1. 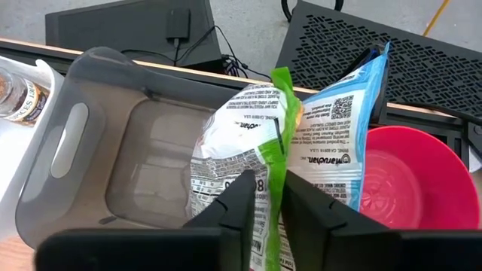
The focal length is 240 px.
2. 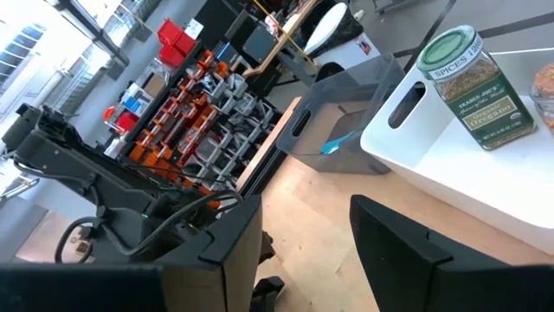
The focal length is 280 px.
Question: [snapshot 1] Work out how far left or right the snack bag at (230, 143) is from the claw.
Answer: 0.7 inches left

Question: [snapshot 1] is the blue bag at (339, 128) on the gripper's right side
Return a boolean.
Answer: True

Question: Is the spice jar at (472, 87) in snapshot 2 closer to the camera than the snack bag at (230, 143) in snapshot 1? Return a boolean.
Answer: False

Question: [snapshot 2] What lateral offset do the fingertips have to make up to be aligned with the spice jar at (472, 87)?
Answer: 5.5 inches right

